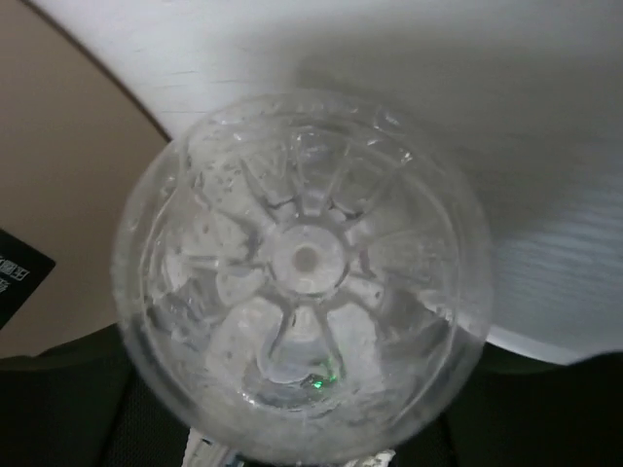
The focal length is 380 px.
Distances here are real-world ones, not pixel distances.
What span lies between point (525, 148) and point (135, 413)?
92 mm

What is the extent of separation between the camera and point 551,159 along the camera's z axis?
0.207 ft

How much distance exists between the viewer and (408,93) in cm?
6.8

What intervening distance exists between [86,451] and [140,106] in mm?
107

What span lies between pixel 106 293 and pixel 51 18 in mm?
81

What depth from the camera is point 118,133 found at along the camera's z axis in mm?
122

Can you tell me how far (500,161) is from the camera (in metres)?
0.069

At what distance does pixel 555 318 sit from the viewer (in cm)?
10.4

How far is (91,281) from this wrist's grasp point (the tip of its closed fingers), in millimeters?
70

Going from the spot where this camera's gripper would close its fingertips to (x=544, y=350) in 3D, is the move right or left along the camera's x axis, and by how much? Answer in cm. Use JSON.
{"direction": "right", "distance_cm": 8.3}

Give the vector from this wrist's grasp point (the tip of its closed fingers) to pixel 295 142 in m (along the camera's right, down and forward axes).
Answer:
(0.003, -0.036, -0.072)

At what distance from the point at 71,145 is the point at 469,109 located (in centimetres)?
10.9

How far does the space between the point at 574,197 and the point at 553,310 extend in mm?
47

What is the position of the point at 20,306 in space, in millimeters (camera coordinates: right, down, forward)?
(-79, 18, 103)

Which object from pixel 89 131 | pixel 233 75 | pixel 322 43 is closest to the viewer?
pixel 322 43

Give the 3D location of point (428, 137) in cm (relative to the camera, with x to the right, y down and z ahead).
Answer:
(2.2, -2.0, 7.3)

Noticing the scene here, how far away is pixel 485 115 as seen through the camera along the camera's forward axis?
6.3cm

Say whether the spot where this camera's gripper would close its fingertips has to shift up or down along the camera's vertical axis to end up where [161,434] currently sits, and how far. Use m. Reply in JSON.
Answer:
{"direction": "down", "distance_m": 0.031}

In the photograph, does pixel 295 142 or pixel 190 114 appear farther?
pixel 190 114

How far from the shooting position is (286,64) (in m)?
0.078

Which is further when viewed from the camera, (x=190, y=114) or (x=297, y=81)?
(x=190, y=114)

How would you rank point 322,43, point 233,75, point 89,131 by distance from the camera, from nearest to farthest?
point 322,43 → point 233,75 → point 89,131

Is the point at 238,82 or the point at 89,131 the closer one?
the point at 238,82

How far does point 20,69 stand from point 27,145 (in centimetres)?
2.0

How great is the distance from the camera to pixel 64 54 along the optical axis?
0.108m

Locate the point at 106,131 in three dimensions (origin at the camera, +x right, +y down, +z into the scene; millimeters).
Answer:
(-65, -34, 119)

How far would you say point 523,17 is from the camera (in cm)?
4.8
